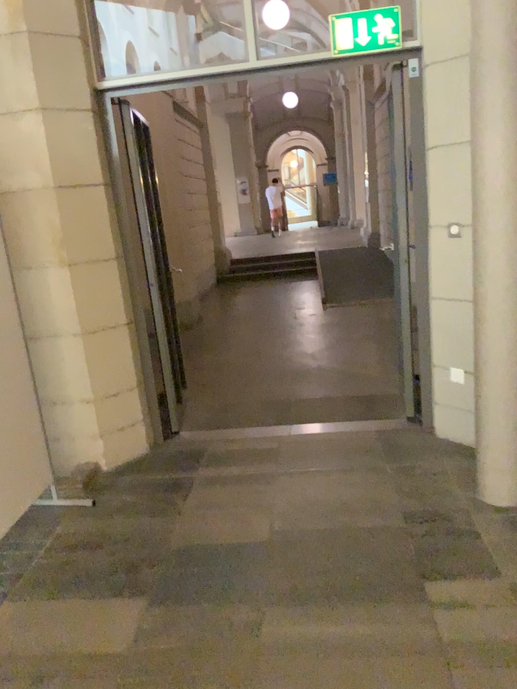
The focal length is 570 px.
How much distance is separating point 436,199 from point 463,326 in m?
0.71

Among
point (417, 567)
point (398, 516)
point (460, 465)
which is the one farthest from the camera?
point (460, 465)

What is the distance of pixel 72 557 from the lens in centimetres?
254

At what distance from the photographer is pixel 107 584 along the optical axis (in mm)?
2326

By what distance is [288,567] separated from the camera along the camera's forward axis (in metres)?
2.32

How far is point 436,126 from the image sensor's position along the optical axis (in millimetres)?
2988

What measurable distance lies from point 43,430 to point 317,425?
5.60 ft

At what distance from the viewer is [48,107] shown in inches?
117

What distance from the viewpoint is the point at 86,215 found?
126 inches

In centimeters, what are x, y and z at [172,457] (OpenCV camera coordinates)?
(-54, 71, 352)

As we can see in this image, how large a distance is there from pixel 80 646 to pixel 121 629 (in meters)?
0.14

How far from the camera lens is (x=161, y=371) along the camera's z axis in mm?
3738

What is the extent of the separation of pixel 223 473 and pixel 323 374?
1752 mm

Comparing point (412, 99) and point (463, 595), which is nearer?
point (463, 595)

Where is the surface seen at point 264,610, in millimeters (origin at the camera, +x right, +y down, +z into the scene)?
(16, 983, 2092)

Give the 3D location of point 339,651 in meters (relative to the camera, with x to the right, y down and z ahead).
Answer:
(0.26, 1.02, 1.88)

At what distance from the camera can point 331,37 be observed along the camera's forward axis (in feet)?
10.2

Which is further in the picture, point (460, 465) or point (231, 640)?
point (460, 465)

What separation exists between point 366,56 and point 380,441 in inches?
85.5

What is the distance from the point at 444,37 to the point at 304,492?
7.83ft

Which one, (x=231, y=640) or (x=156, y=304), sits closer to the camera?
(x=231, y=640)

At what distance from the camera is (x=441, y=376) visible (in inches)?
128

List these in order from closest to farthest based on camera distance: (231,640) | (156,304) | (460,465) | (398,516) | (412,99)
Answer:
(231,640)
(398,516)
(460,465)
(412,99)
(156,304)
